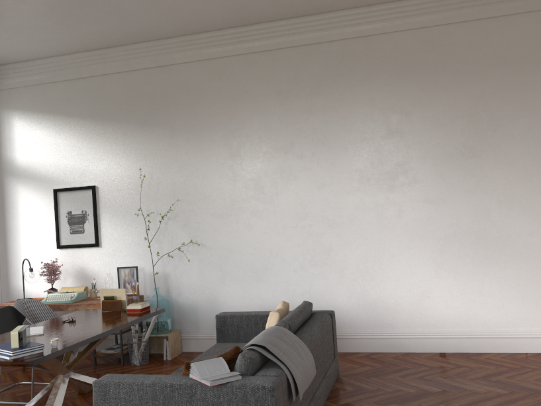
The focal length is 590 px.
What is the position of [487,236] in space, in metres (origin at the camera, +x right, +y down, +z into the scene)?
(2.37, 0.37, 6.55)

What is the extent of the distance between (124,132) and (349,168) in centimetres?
297

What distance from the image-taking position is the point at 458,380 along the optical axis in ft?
18.2

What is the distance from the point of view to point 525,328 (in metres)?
6.45

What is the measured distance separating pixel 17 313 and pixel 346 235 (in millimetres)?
3771

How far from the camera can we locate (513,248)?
21.3 ft

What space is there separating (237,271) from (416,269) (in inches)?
83.6

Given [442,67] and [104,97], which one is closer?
[442,67]

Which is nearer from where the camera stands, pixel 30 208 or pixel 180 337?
pixel 180 337

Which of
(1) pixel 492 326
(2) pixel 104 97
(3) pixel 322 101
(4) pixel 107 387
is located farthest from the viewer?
(2) pixel 104 97

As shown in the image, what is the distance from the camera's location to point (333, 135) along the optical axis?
6963 millimetres

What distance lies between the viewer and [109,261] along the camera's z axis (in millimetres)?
7669

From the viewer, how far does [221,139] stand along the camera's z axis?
7299 millimetres

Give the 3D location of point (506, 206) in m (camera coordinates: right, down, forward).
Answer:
(2.57, 0.04, 6.50)

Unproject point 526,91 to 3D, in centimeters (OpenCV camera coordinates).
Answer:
(276, -120, 646)

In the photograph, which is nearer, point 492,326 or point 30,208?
point 492,326

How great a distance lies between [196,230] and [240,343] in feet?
6.33

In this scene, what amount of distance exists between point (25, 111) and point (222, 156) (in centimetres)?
295

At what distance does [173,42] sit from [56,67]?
171 centimetres

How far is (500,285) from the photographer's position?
6.51 meters

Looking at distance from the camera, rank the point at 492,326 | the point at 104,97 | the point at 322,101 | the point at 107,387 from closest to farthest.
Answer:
1. the point at 107,387
2. the point at 492,326
3. the point at 322,101
4. the point at 104,97

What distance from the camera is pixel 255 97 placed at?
23.6ft

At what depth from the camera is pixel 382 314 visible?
682 centimetres
